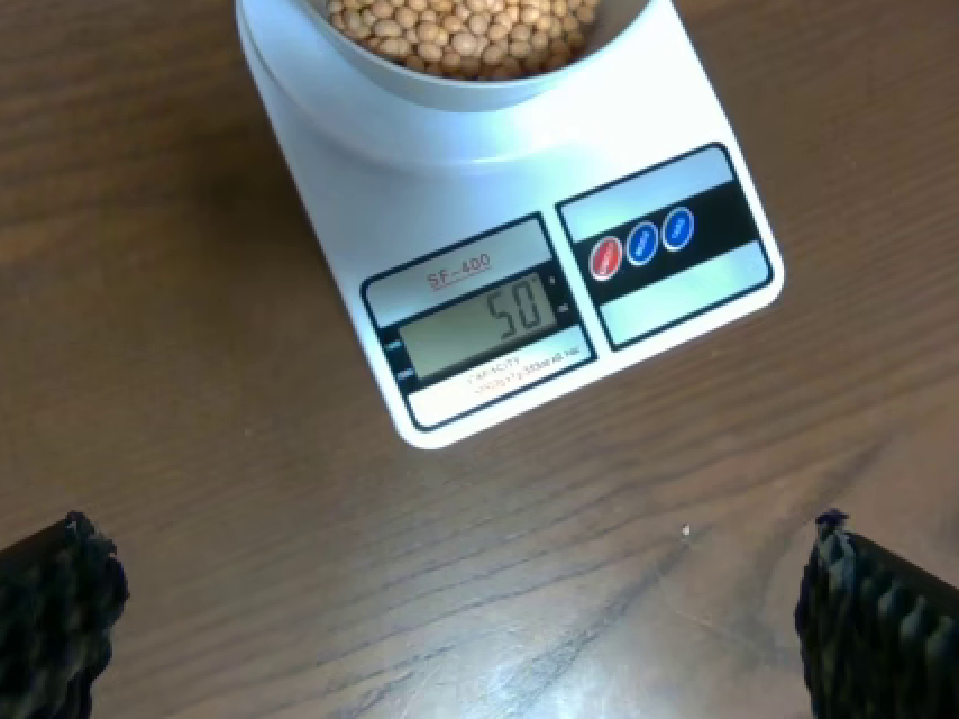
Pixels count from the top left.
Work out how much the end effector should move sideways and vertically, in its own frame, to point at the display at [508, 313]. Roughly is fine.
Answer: Right: 0.01 meters; down: 0.04 meters.
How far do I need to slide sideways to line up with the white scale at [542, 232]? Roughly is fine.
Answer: Right: 0.03 meters.
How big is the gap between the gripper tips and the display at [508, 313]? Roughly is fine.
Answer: 0.16 meters.
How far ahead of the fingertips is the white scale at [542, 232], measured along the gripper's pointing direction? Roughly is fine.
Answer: 0.17 meters.
